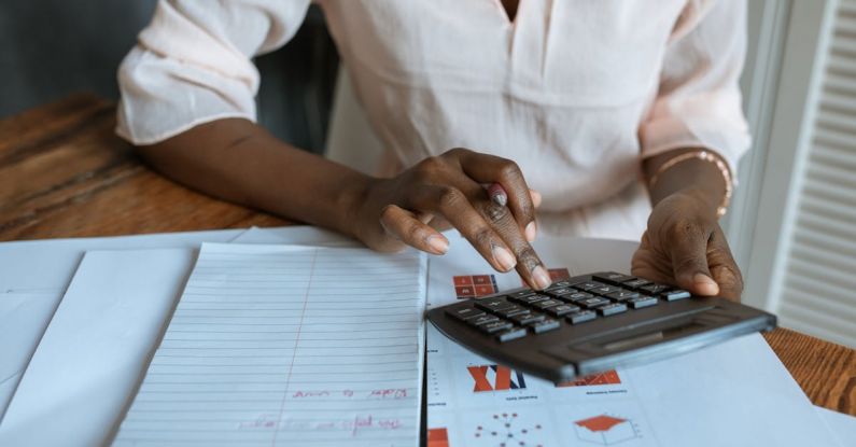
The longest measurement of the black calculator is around 17.4 cm.
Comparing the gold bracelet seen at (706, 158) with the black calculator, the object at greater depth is the gold bracelet.
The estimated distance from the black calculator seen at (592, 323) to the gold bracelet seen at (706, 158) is 32.4 cm.
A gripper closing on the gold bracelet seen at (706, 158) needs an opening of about 5.3 cm.
